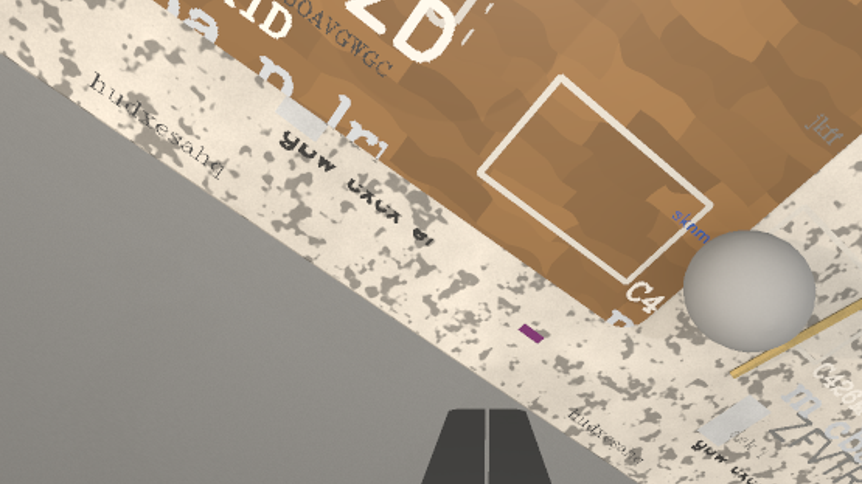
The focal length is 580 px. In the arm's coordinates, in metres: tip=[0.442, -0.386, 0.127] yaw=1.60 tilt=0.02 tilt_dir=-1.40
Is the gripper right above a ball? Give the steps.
Ball: at (749, 290)
Spot straight below the gripper: (494, 187)
Error right in the picture: about 0.082 m
Error up in the picture: about -0.017 m
Picture right, in the arm's axes = (cos(yaw), sin(yaw)) = (cos(1.60), sin(1.60)) = (-0.029, 1.000)
Picture up, in the arm's axes = (-sin(yaw), cos(yaw)) = (-1.000, -0.029)
Move = error right * picture right + error up * picture up = 0.082 * (-0.029, 1.000) + (-0.017) * (-1.000, -0.029) = (0.015, 0.082) m
Target = tip + move = (0.442, -0.386) + (0.015, 0.082) = (0.457, -0.304) m
Distance to move = sqrt(0.015^2 + 0.082^2) = 0.083 m
Lined up (within 0.02 m)? 0.083 >= 0.02, so no
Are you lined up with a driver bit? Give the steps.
Driver bit: at (811, 331)
Spot straight below the gripper: (494, 187)
Error right in the picture: about 0.130 m
Error up in the picture: about -0.061 m
Picture right, in the arm's axes = (cos(yaw), sin(yaw)) = (cos(1.60), sin(1.60)) = (-0.029, 1.000)
Picture up, in the arm's axes = (-sin(yaw), cos(yaw)) = (-1.000, -0.029)
Move = error right * picture right + error up * picture up = 0.130 * (-0.029, 1.000) + (-0.061) * (-1.000, -0.029) = (0.057, 0.132) m
Target = tip + move = (0.442, -0.386) + (0.057, 0.132) = (0.499, -0.254) m
Distance to move = sqrt(0.057^2 + 0.132^2) = 0.144 m
Lined up (within 0.02 m)? 0.144 >= 0.02, so no
